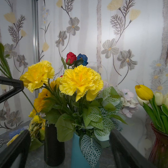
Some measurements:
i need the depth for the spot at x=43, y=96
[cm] Approximately 24.9 cm.
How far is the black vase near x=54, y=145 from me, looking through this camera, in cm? It's roughly 38.3 cm from the lens.
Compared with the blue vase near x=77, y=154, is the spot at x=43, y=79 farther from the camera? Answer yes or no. no
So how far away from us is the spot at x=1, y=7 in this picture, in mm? Close to 531 mm.
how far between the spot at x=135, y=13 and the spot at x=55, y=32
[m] They're about 0.509 m apart.
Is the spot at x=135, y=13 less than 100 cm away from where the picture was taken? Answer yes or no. yes
